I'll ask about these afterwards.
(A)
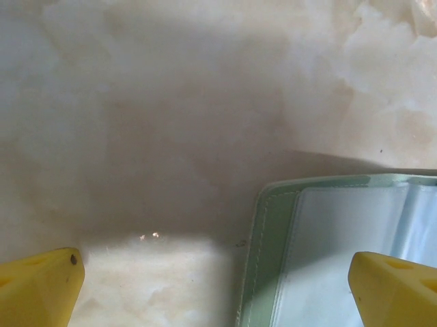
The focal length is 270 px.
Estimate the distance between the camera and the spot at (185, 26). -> around 8.7 cm
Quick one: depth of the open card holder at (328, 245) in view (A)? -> around 11.9 cm
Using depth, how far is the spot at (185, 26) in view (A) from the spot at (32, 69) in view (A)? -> around 4.9 cm
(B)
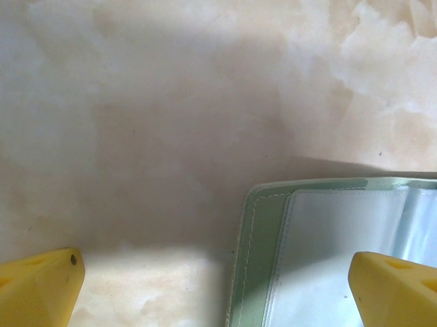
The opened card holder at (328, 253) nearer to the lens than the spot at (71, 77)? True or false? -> false
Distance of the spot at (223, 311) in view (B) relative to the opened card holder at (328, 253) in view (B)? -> around 5.1 cm
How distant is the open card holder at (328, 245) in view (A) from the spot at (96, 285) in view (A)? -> around 9.8 cm
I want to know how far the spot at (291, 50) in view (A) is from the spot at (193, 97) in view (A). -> around 4.0 cm
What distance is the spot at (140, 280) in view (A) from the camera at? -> around 10.6 cm
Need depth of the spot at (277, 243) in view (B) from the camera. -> around 10.7 cm
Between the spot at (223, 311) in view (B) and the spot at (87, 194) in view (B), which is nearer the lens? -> the spot at (87, 194) in view (B)
